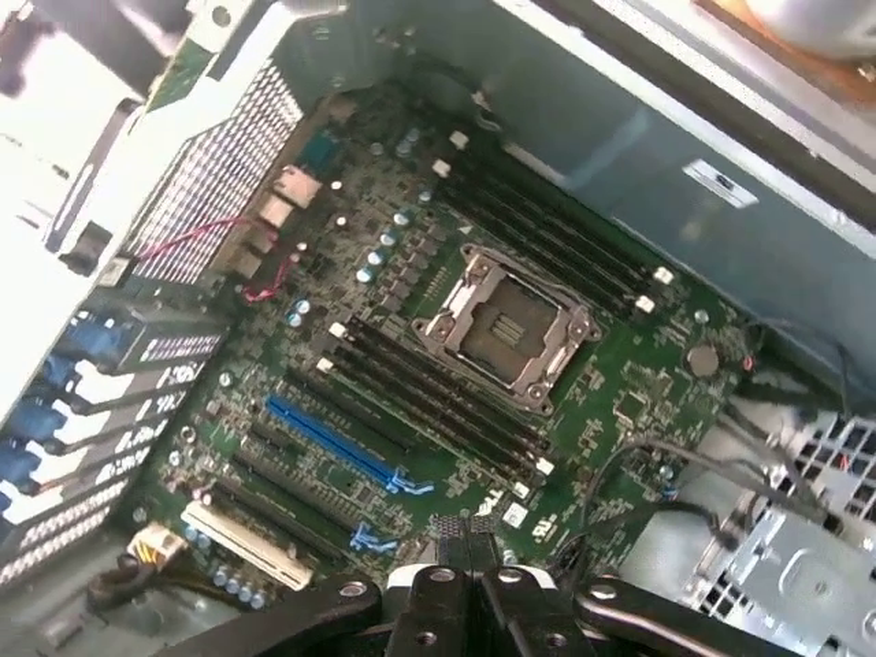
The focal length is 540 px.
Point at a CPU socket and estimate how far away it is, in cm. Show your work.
Pixel: (509, 327)
Endpoints: (452, 291), (565, 365)
Span in the image = sqrt((565 - 452)**2 + (365 - 291)**2) = 135 px
True span ~ 8.5 cm
Depth = focal length * true span / span in the image = 540 * 8.5 / 135 = 34.0 cm
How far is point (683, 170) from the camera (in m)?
0.240
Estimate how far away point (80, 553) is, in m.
0.305
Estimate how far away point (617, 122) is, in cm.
23.8
